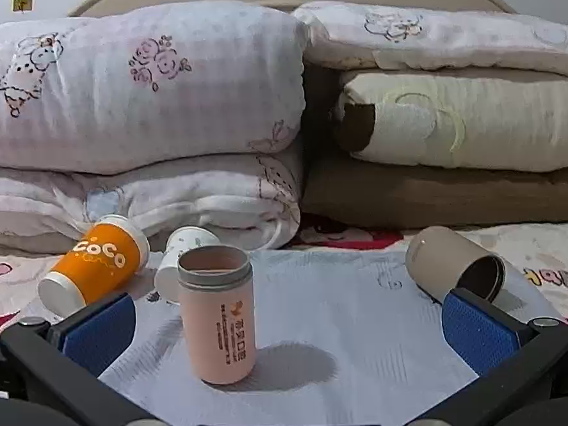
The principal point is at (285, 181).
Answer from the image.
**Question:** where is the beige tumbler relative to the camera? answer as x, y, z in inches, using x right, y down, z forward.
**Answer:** 7.2, 3.2, 19.2

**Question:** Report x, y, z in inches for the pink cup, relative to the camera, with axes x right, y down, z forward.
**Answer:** -2.0, 4.0, 15.1

